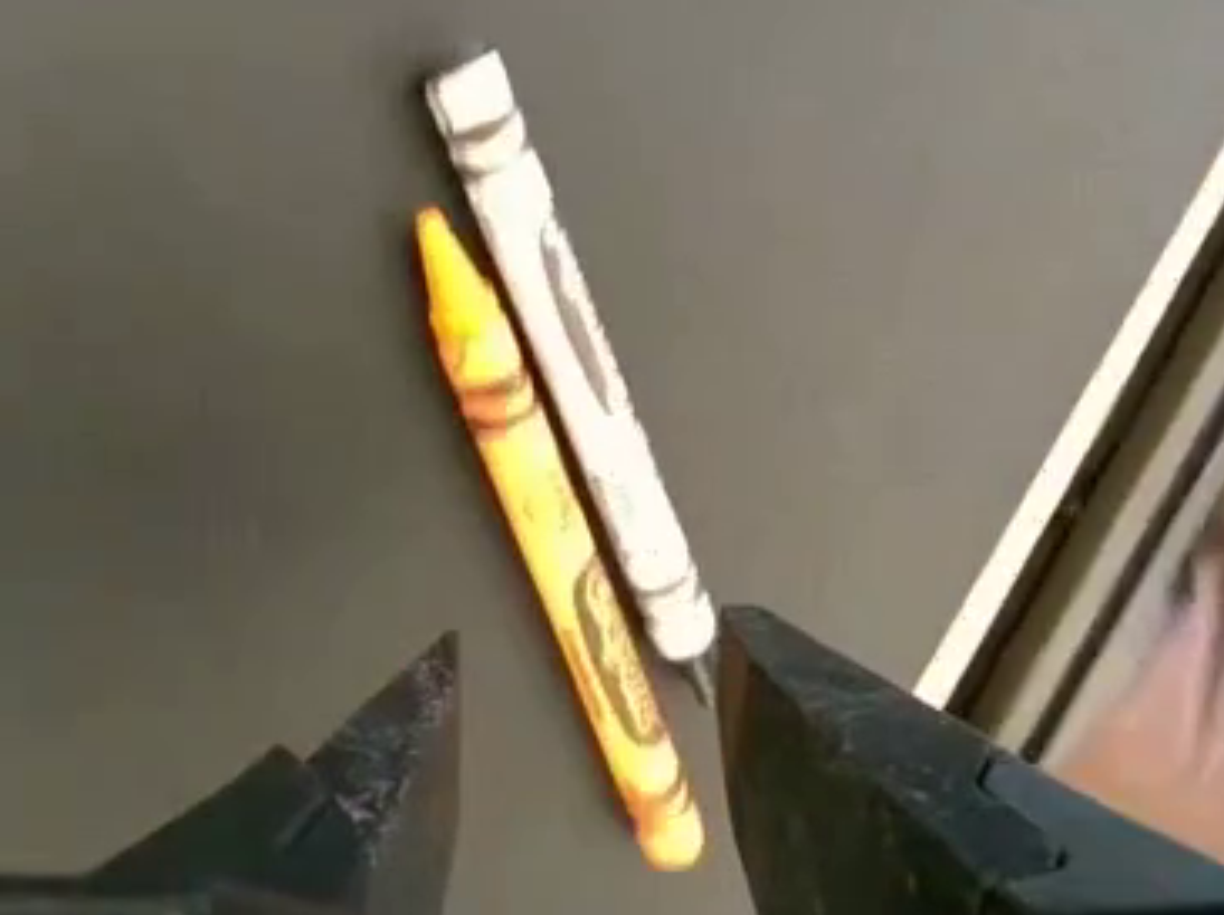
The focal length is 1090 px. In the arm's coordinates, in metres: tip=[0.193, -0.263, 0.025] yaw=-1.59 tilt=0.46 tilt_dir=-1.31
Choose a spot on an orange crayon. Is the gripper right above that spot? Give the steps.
Orange crayon: pixel (548, 537)
Going straight down, the gripper lands at: (447, 575)
Gap right in the image ≈ 0.009 m
Gap up in the image ≈ 0.006 m
Image right, in the arm's axes = (cos(yaw), sin(yaw)) = (cos(-1.59), sin(-1.59)) = (-0.019, -1.000)
Image up, in the arm's axes = (-sin(yaw), cos(yaw)) = (1.000, -0.019)
Move = gap right × image right + gap up × image up = 0.009 × (-0.019, -1.000) + 0.006 × (1.000, -0.019) = (0.006, -0.009) m
Goal = tip + move = (0.193, -0.263) + (0.006, -0.009) = (0.199, -0.272) m
Distance to move = √(0.006² + (-0.009)²) = 0.011 m
Lined up (within 0.02 m)? 0.011 < 0.02, so yes
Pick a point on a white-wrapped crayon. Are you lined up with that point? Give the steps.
White-wrapped crayon: pixel (575, 356)
Going straight down, the gripper lands at: (447, 575)
Gap right in the image ≈ 0.013 m
Gap up in the image ≈ 0.027 m
Image right, in the arm's axes = (cos(yaw), sin(yaw)) = (cos(-1.59), sin(-1.59)) = (-0.019, -1.000)
Image up, in the arm's axes = (-sin(yaw), cos(yaw)) = (1.000, -0.019)
Move = gap right × image right + gap up × image up = 0.013 × (-0.019, -1.000) + 0.027 × (1.000, -0.019) = (0.027, -0.014) m
Goal = tip + move = (0.193, -0.263) + (0.027, -0.014) = (0.220, -0.277) m
Distance to move = √(0.027² + (-0.014)²) = 0.030 m
Lined up (within 0.02 m)? 0.030 ≥ 0.02, so no
